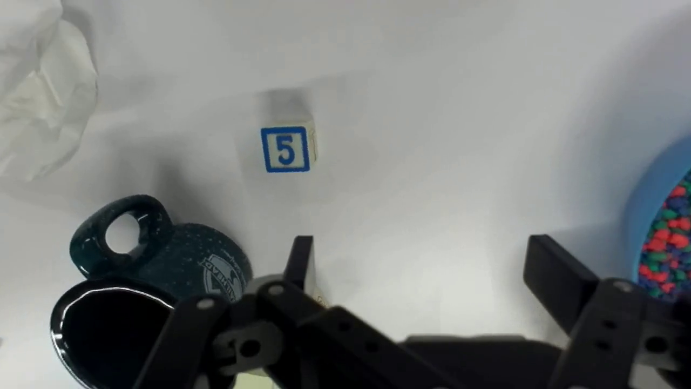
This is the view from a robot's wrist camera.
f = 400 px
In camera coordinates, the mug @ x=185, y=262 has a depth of 265 mm.
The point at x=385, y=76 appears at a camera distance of 262 mm.
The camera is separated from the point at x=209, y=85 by 276 mm.
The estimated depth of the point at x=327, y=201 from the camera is 298 mm.
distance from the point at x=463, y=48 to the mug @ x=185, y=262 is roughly 228 mm
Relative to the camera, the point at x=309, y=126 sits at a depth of 267 mm.
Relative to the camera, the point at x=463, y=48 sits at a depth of 251 mm.
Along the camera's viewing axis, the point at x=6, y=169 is 272 mm out.
